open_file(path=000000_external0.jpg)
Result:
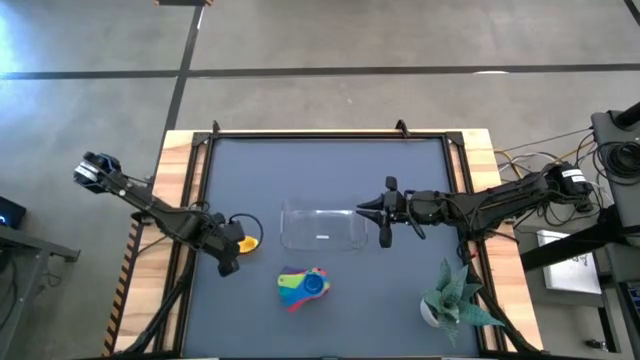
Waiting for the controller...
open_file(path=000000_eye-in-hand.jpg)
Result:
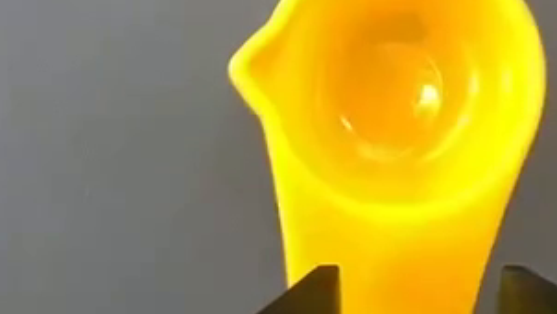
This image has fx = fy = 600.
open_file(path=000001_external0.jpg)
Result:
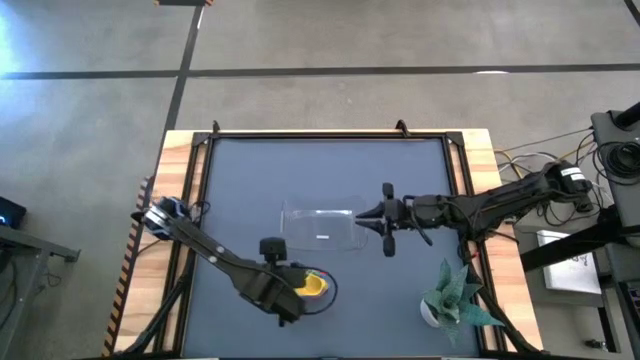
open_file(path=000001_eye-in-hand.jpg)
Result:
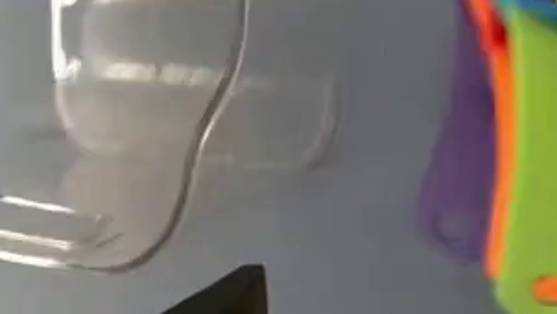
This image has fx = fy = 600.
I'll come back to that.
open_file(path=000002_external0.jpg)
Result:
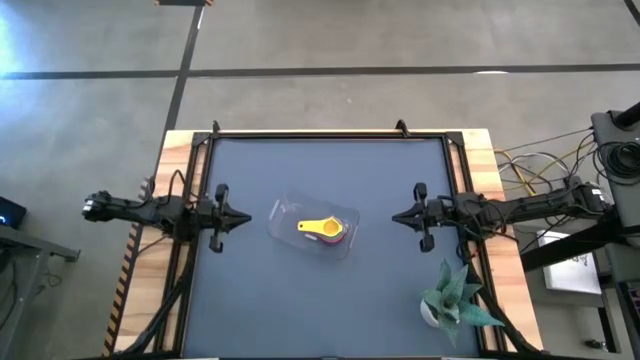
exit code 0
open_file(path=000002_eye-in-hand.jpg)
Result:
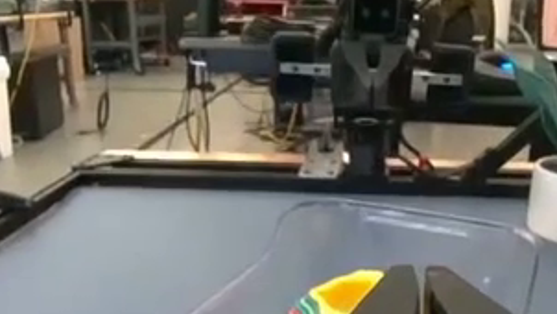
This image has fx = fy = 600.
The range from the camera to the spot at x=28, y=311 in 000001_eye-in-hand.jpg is 13 in.
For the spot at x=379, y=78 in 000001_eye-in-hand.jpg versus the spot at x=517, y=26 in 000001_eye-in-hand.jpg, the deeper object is the spot at x=379, y=78 in 000001_eye-in-hand.jpg.
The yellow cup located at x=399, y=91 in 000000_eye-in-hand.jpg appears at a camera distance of 5 in.
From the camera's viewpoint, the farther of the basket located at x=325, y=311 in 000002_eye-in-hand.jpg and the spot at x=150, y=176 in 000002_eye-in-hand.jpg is the spot at x=150, y=176 in 000002_eye-in-hand.jpg.
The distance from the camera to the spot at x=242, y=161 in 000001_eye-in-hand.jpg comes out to 11 in.
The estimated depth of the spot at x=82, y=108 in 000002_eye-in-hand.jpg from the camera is 214 in.
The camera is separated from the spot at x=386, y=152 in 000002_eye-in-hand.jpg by 31 in.
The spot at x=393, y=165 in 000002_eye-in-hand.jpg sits 32 in from the camera.
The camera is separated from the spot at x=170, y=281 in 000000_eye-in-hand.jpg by 6 in.
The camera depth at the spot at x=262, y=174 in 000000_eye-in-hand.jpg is 6 in.
